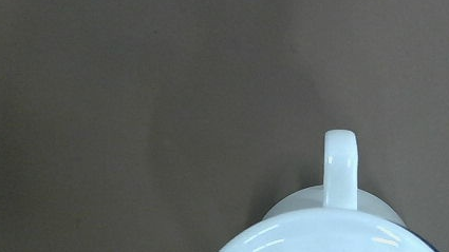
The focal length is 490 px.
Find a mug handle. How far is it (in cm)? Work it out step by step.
Position in the image: (341, 156)
Opposite edges: (324, 169), (356, 169)
Apparent size = 356 - 324 = 32 px
Physical size ~ 1.4 cm
Distance = focal length * physical size / apparent size = 490 * 1.4 / 32 = 21.4 cm
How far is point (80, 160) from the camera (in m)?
0.288
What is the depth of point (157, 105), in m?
0.284
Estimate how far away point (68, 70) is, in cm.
28.4
